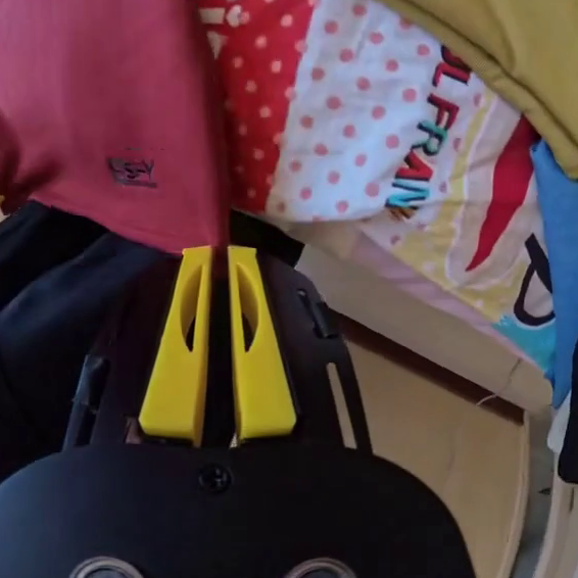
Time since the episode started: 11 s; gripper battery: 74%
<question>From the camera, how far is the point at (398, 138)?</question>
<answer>about 14.0 cm</answer>
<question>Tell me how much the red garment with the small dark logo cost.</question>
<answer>Can't tell from the photo.</answer>
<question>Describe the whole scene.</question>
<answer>A black gripper with two yellow fingers reaches toward a red garment with a small dark logo. Around it are other fabrics, including a colorful polka-dot one with lettering, a mustard one, and dark and blue ones. Pale, wood-toned surfaces are visible below the fabrics on the right.</answer>
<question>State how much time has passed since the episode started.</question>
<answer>11 s</answer>
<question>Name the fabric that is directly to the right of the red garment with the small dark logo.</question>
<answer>A polka-dot fabric in red and white is directly to its right.</answer>
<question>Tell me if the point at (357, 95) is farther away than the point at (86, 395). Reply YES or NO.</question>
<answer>YES</answer>
